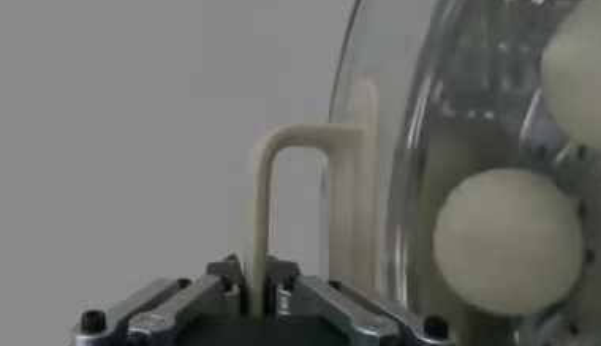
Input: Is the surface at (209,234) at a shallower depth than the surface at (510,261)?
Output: Nope
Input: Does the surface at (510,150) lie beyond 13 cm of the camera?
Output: Yep
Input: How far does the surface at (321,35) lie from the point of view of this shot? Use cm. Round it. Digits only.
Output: 47
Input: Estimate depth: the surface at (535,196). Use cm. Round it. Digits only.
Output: 28
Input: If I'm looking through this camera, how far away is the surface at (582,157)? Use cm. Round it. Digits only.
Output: 29
